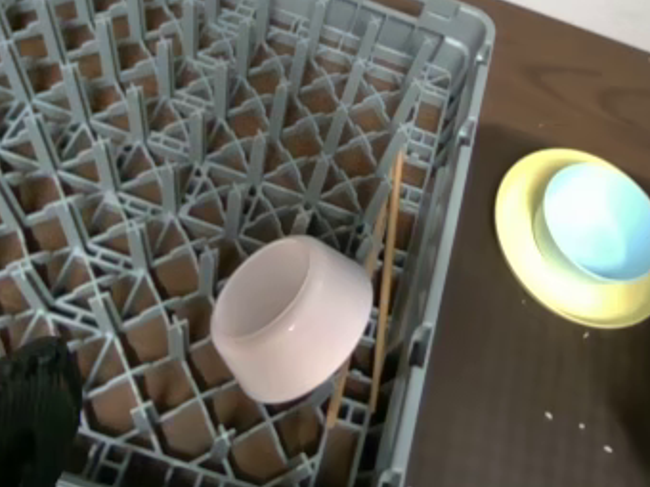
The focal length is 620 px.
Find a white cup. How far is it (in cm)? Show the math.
Location: (291, 314)
Opposite edges: (232, 374), (348, 257)
Size in pixels = sqrt((348 - 232)^2 + (374 - 257)^2) = 165 px
Real size ≈ 10.9 cm
Distance = focal length * real size / size in pixels = 620 * 10.9 / 165 = 41.0 cm
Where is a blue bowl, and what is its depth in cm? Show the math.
Location: (597, 218)
Opposite edges: (581, 269), (625, 174)
Size in pixels = sqrt((625 - 581)^2 + (269 - 174)^2) = 105 px
Real size ≈ 10.3 cm
Distance = focal length * real size / size in pixels = 620 * 10.3 / 105 = 60.8 cm
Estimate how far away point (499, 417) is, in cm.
50.8
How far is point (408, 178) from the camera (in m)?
0.593
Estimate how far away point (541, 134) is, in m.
0.671
